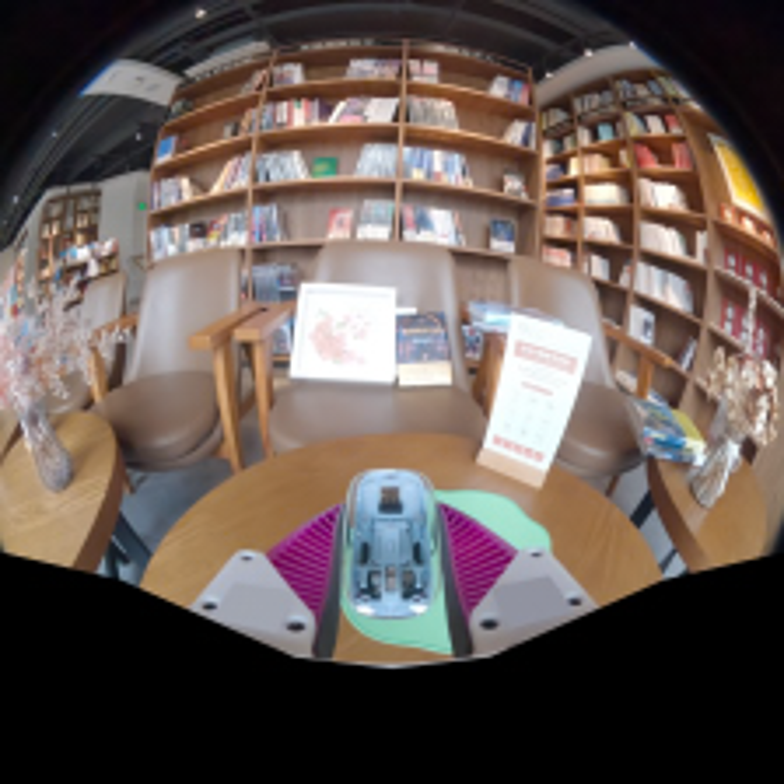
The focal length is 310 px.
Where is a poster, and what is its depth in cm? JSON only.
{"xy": [344, 334], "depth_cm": 86.9}
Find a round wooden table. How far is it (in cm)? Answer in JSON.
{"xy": [246, 509], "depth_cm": 31.8}
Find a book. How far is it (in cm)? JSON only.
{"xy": [425, 344], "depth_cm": 88.1}
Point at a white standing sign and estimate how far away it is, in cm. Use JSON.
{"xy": [533, 397], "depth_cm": 36.0}
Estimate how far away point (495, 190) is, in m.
1.728
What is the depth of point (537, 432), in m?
0.371
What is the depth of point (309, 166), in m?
1.568
